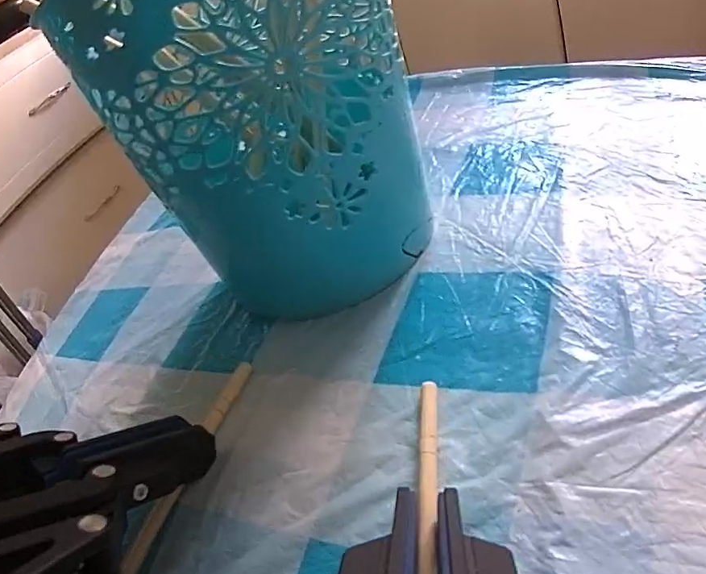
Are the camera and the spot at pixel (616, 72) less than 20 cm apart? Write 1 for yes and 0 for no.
0
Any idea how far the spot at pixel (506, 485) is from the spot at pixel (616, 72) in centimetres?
Approx. 30.5 cm.
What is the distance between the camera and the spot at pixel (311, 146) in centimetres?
Approx. 15.6 cm.
